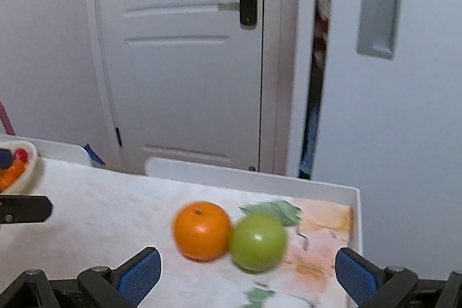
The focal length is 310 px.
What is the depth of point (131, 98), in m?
1.364
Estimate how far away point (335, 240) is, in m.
0.317
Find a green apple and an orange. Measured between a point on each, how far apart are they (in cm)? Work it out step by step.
Green apple: pixel (258, 242), depth ≈ 27.0 cm
Orange: pixel (201, 225), depth ≈ 28.3 cm
Difference in the image plane ≈ 5.4 cm
Depth difference = 28.3 − 27.0 = 1.3 cm
Total distance = √(difference in the image plane² + depth difference²) = √(5.4² + 1.3²) = 5.6 cm
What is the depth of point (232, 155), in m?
1.421
